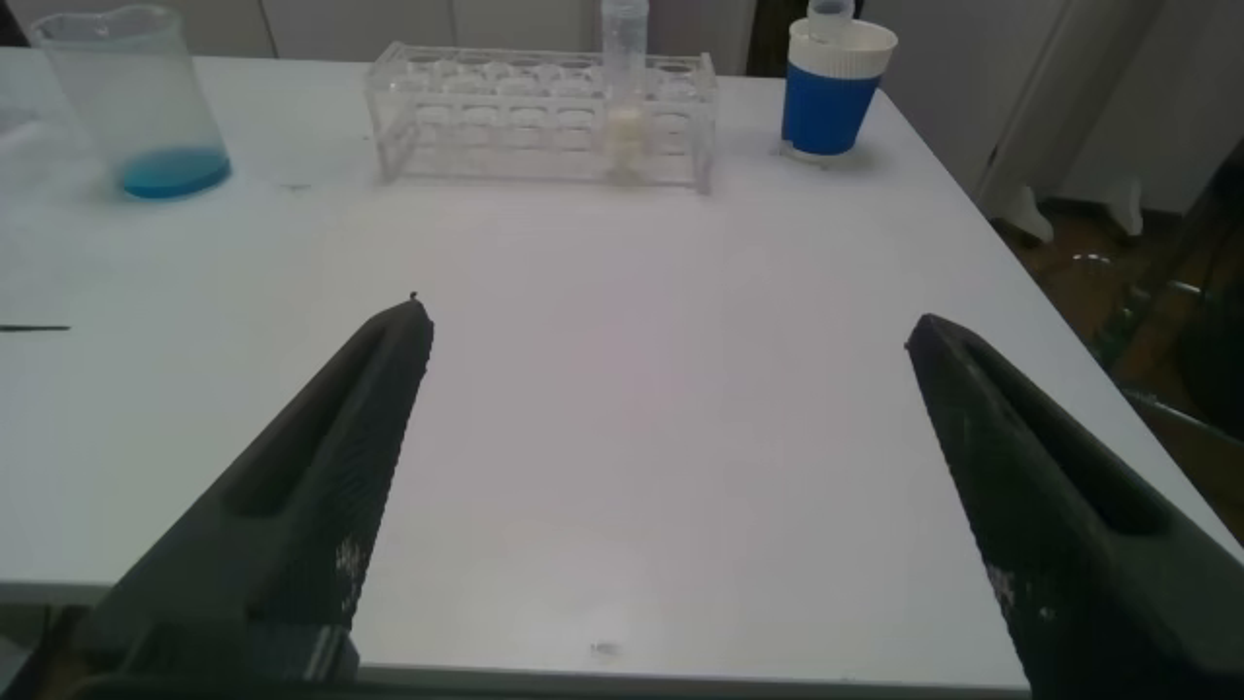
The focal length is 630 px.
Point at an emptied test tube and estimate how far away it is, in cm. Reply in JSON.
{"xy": [619, 59], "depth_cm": 42.3}
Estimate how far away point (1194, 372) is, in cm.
128.2
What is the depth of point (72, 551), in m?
0.24
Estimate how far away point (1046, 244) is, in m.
1.65
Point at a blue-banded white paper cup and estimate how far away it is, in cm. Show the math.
Pixel: (836, 70)
Edges: (787, 86), (872, 93)
Apparent span = √((872 − 787)² + (93 − 86)²) = 85 px
True span ≈ 6.2 cm
Depth = focal length × true span / apparent span = 630 × 6.2 / 85 = 46.0 cm
